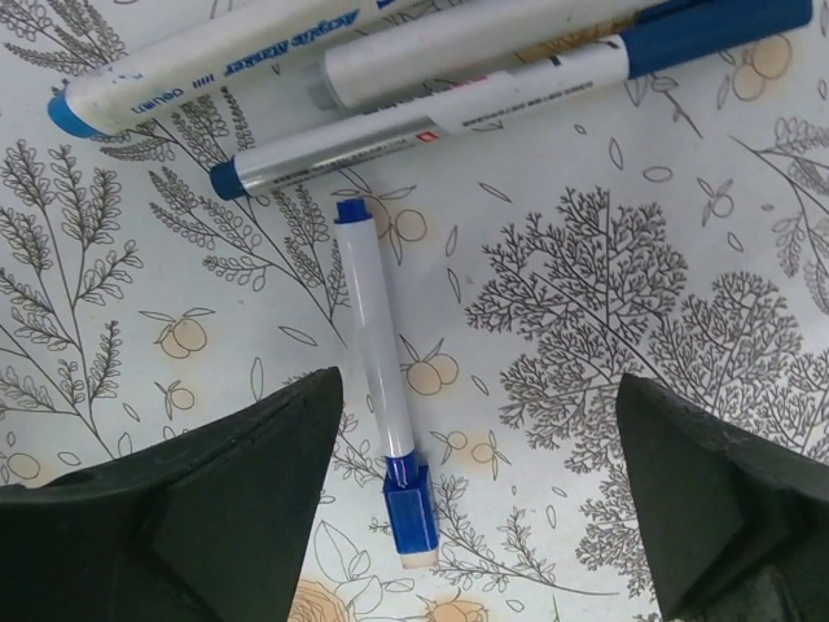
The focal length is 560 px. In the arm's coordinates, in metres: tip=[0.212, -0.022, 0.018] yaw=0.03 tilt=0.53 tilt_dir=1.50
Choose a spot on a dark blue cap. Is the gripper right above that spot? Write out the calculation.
Dark blue cap: pixel (61, 115)
Spot straight below the gripper: (472, 370)
Offset right in the picture ≈ -0.090 m
Offset up in the picture ≈ 0.069 m
Picture right, in the arm's axes = (cos(yaw), sin(yaw)) = (cos(0.03), sin(0.03)) = (1.000, 0.030)
Picture up, in the arm's axes = (-sin(yaw), cos(yaw)) = (-0.030, 1.000)
Move = offset right × picture right + offset up × picture up = -0.090 × (1.000, 0.030) + 0.069 × (-0.030, 1.000) = (-0.092, 0.066) m
New position = tip + move = (0.212, -0.022) + (-0.092, 0.066) = (0.120, 0.044) m
Length of the move = √((-0.092)² + 0.066²) = 0.113 m
Lined up (within 0.02 m)? 0.113 ≥ 0.02, so no
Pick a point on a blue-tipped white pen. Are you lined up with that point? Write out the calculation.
Blue-tipped white pen: pixel (408, 498)
Spot straight below the gripper: (472, 370)
Offset right in the picture ≈ -0.018 m
Offset up in the picture ≈ -0.035 m
Picture right, in the arm's axes = (cos(yaw), sin(yaw)) = (cos(0.03), sin(0.03)) = (1.000, 0.030)
Picture up, in the arm's axes = (-sin(yaw), cos(yaw)) = (-0.030, 1.000)
Move = offset right × picture right + offset up × picture up = -0.018 × (1.000, 0.030) + (-0.035) × (-0.030, 1.000) = (-0.017, -0.036) m
New position = tip + move = (0.212, -0.022) + (-0.017, -0.036) = (0.195, -0.058) m
Length of the move = √((-0.017)² + (-0.036)²) = 0.040 m
Lined up (within 0.02 m)? 0.040 ≥ 0.02, so no
